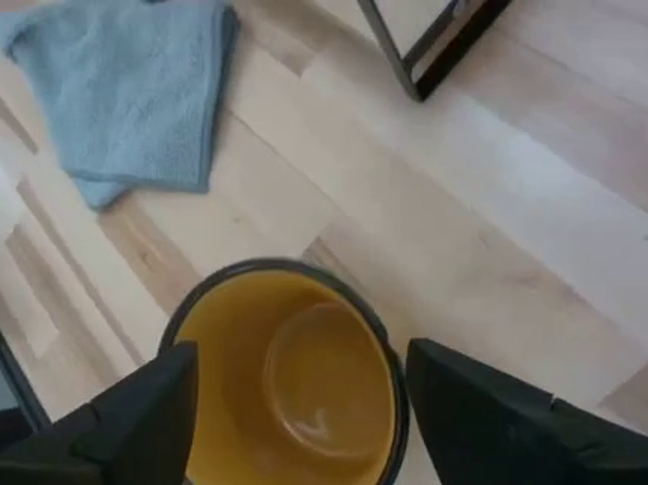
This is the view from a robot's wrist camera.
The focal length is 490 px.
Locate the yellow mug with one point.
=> (x=284, y=398)
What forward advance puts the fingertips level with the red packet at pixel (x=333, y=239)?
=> no red packet in view
